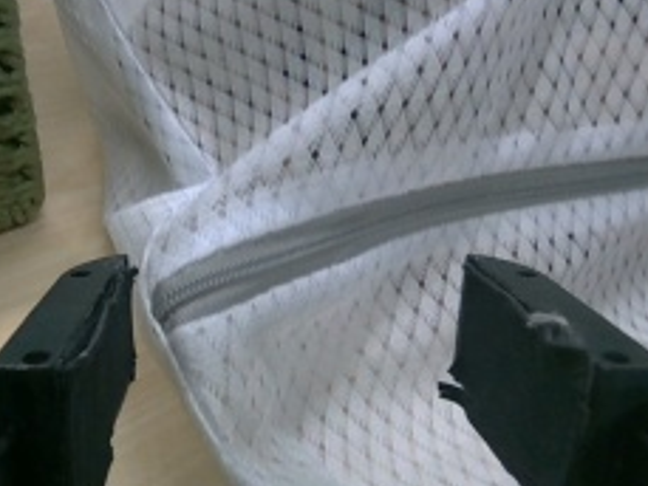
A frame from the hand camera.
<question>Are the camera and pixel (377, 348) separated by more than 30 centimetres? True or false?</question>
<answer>False</answer>
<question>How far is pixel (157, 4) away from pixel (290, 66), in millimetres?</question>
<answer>Pixel (290, 66) lies at a distance from pixel (157, 4) of about 40 millimetres.</answer>
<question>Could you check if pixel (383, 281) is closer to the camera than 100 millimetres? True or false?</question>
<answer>False</answer>
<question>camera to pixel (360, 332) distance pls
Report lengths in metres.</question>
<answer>The distance from the camera to pixel (360, 332) is 0.158 metres.</answer>
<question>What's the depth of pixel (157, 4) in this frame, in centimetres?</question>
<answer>From the viewpoint of this photo, pixel (157, 4) is 16.5 centimetres away.</answer>
